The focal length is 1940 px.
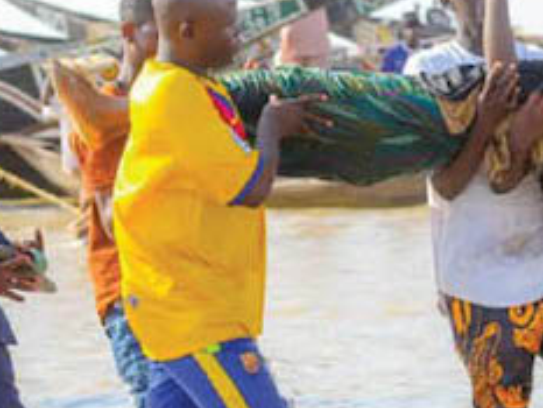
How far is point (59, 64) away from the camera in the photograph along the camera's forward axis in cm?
530

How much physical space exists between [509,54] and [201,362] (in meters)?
1.16

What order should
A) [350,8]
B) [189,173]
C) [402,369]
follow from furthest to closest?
[350,8], [402,369], [189,173]

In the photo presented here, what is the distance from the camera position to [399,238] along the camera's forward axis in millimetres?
16666

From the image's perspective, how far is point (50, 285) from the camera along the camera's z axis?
5886 mm

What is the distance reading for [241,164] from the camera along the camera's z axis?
468cm

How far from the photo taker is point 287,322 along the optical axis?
1144 centimetres

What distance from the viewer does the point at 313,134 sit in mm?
5041

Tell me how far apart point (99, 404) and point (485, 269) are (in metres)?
4.01

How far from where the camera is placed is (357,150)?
5074 millimetres

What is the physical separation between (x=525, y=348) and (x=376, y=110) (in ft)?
2.45

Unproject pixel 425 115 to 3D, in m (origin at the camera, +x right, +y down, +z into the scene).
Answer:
(0.40, -0.23, 5.07)

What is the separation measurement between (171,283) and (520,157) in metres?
0.99

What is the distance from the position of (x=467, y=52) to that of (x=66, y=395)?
4.36 metres

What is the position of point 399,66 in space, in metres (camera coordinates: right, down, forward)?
(1.40, -1.51, 21.27)

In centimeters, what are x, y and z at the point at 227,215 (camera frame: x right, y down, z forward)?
(-11, 3, 479)

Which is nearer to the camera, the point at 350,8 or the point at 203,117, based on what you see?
the point at 203,117

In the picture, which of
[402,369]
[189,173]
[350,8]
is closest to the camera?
[189,173]

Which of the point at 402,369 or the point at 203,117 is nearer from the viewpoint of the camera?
the point at 203,117

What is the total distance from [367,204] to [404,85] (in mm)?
15299

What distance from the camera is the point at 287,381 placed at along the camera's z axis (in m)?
9.40

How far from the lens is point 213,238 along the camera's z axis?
4.77 m
